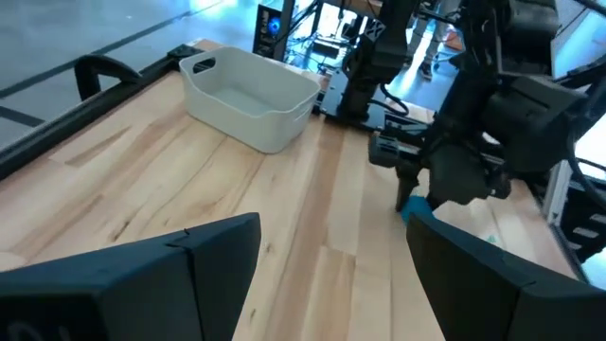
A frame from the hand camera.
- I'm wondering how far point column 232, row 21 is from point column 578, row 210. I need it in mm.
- approximately 3480mm
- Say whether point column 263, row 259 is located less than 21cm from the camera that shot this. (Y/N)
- N
